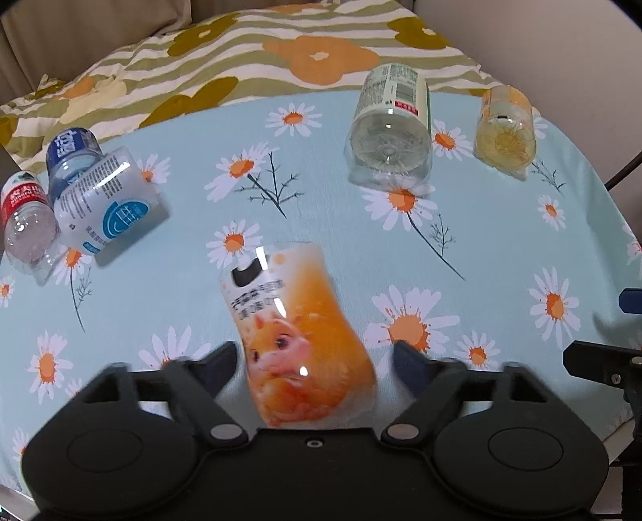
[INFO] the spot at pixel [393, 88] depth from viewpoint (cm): 18
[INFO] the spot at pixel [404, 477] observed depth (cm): 5
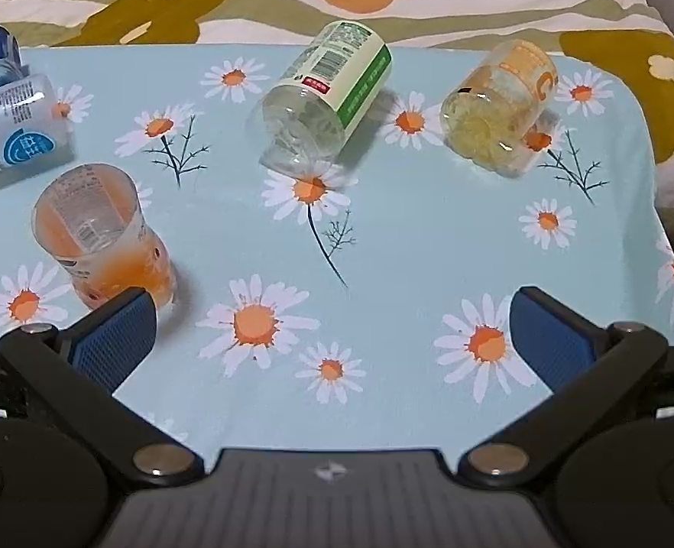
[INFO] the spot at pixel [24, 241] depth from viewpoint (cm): 35
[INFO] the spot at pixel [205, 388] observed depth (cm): 30
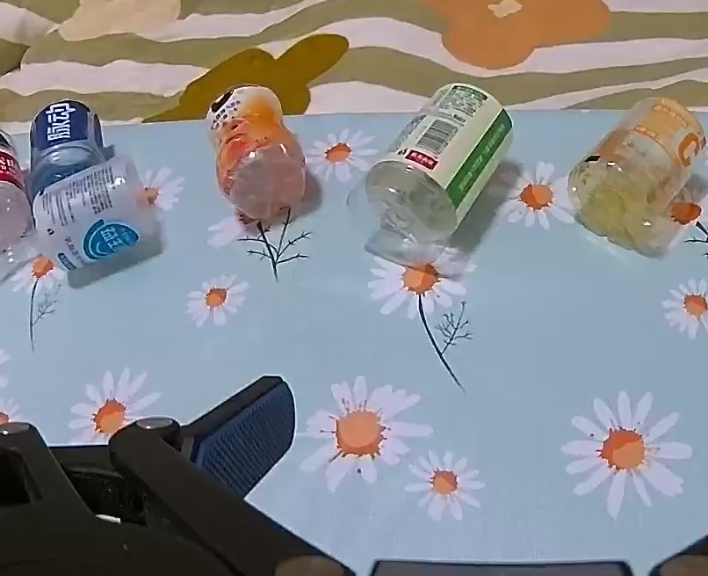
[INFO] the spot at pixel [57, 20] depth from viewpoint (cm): 103
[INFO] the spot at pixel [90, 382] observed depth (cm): 38
